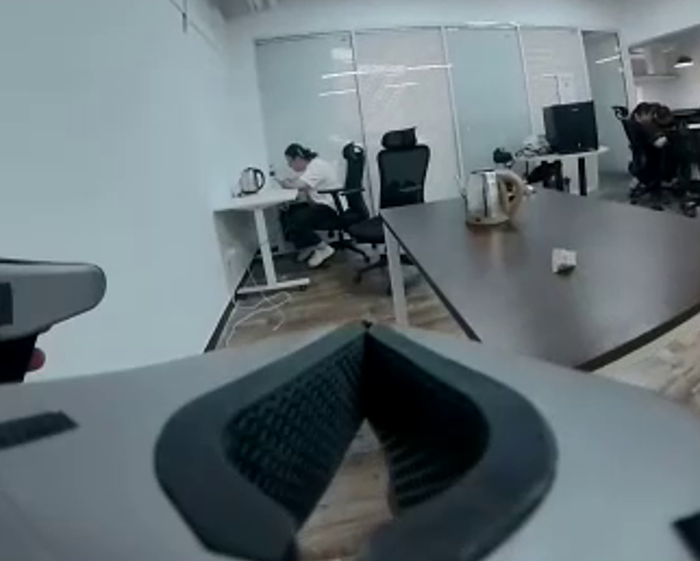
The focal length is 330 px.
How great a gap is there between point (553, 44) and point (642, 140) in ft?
5.69

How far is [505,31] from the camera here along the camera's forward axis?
9.691 feet

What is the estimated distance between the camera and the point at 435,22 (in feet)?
9.37

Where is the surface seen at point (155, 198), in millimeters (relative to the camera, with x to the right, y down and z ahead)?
(-960, -343, 1476)

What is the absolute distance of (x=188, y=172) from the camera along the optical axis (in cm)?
187.7

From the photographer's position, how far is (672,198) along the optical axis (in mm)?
2703

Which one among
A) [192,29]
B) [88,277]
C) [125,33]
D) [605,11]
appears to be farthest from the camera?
[605,11]

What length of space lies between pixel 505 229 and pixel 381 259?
5.820ft

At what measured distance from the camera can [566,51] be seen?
10.141 ft

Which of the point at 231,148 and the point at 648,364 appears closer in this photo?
the point at 648,364

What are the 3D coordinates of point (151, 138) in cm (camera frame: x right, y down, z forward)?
(-100.5, -63.4, 139.8)

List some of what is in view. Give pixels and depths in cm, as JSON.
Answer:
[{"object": "kettle", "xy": [492, 198], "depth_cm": 100.3}, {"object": "tea bag", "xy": [564, 264], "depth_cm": 63.0}]

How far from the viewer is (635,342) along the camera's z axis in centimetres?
40.8

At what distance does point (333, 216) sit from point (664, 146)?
145.76 inches

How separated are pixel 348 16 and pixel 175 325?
10.946 feet

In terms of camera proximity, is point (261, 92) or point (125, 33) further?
point (261, 92)

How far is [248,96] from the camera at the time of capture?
2.96 metres

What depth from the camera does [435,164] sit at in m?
3.52
